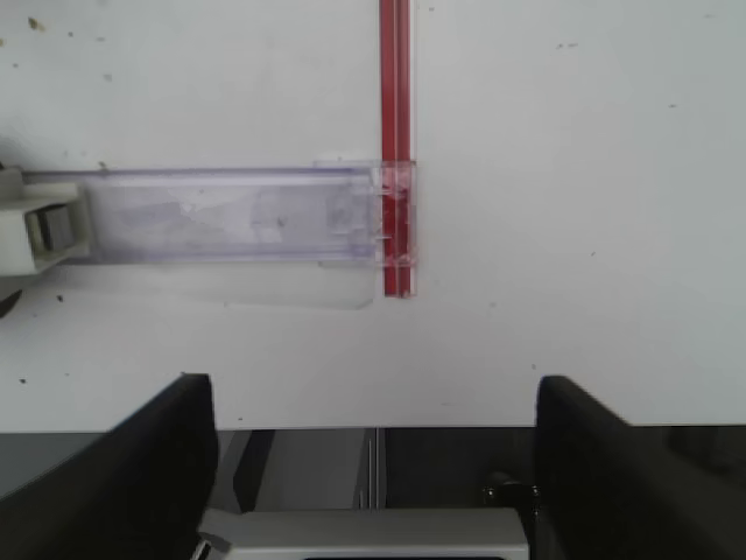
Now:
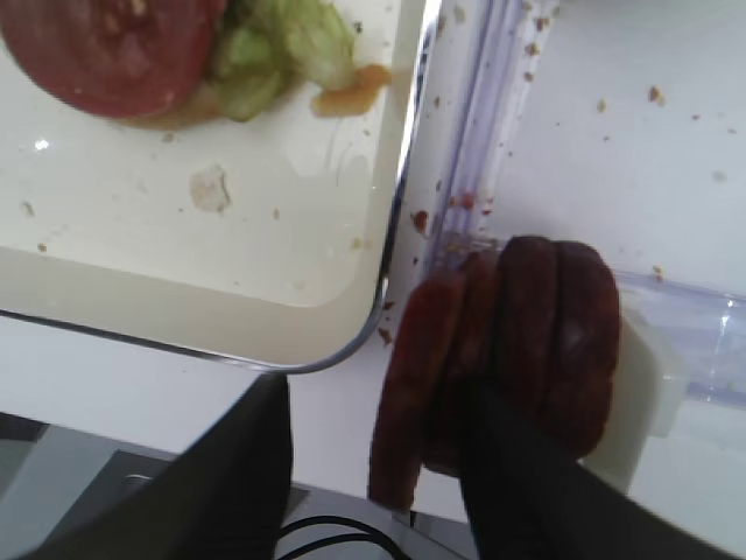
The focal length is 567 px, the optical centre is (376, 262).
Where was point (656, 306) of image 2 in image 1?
[113, 194]
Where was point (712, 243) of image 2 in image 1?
[129, 132]
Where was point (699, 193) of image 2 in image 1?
[100, 94]
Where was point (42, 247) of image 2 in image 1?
out of view
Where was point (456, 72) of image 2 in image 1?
out of view
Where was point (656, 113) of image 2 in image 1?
[40, 39]
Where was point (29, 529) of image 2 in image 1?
out of view
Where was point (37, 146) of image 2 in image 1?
out of view
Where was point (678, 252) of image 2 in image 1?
[108, 145]
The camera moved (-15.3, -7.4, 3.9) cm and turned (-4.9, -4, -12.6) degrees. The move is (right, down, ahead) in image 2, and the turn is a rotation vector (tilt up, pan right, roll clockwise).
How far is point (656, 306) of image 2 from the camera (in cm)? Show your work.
In image 1: (113, 194)
Lens distortion: small
Corrected for the turn = (113, 194) rotated by (4.9, 4, 12.6) degrees = (181, 96)
Disparity in x = 181 − 656 = -475 px
Pixels from centre = 181 − 376 = -195 px
Depth = (focal length × move right − pixels from centre × move ahead) / disparity = (567 × (-15.3) − (-195) × 3.9) / (-475) = (-8675.1 − (-760.5)) / (-475) = -7914.6 / (-475) = 16.7 cm
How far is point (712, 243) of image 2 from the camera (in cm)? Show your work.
In image 1: (129, 132)
Lens distortion: small
Corrected for the turn = (129, 132) rotated by (4.9, 4, 12.6) degrees = (208, 37)
Disparity in x = 208 − 712 = -504 px
Pixels from centre = 208 − 376 = -168 px
Depth = (focal length × move right − pixels from centre × move ahead) / disparity = (567 × (-15.3) − (-168) × 3.9) / (-504) = (-8675.1 − (-655.2)) / (-504) = -8019.9 / (-504) = 15.9 cm
